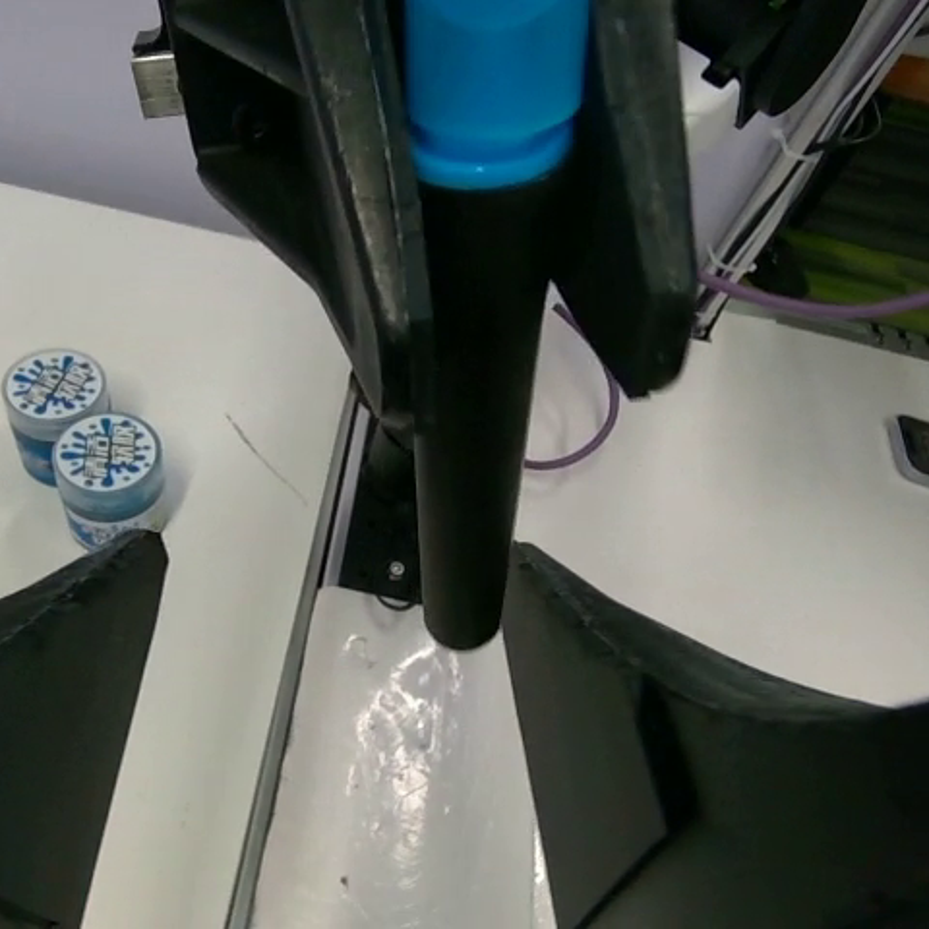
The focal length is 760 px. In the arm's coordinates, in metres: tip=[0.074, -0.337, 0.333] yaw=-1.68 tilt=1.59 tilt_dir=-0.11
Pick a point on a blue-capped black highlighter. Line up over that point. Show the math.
Blue-capped black highlighter: at (482, 388)
Going straight down, the gripper lands at: (242, 896)
Gap right in the image ≈ 0.008 m
Gap up in the image ≈ -0.022 m, after correcting for the viewing angle (in raw pixels, the point is above the landing spot)
Image right, in the arm's axes = (cos(yaw), sin(yaw)) = (cos(-1.68), sin(-1.68)) = (-0.109, -0.994)
Image up, in the arm's axes = (-sin(yaw), cos(yaw)) = (0.994, -0.109)
Move = gap right × image right + gap up × image up = 0.008 × (-0.109, -0.994) + (-0.022) × (0.994, -0.109) = (-0.023, -0.006) m
Target = tip + move = (0.074, -0.337) + (-0.023, -0.006) = (0.051, -0.343) m
Distance to move = √((-0.023)² + (-0.006)²) = 0.024 m
Lined up already (within 0.02 m)? 0.024 ≥ 0.02, so no
